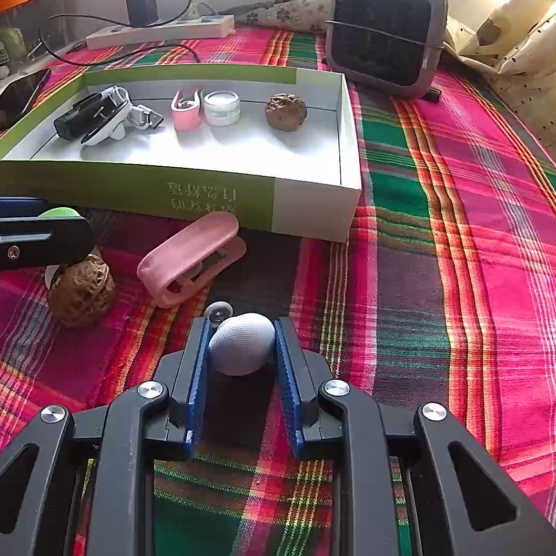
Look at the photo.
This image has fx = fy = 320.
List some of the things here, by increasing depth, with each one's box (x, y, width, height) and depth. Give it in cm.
brown walnut: [48, 253, 67, 75]; 11.6 cm
pink plastic clip: [137, 211, 109, 97]; 12.5 cm
brown walnut: [265, 94, 43, 38]; 20.8 cm
pink plastic clip: [171, 90, 30, 41]; 21.7 cm
small white jar: [203, 90, 38, 36]; 21.9 cm
white power strip: [86, 15, 149, 34]; 40.4 cm

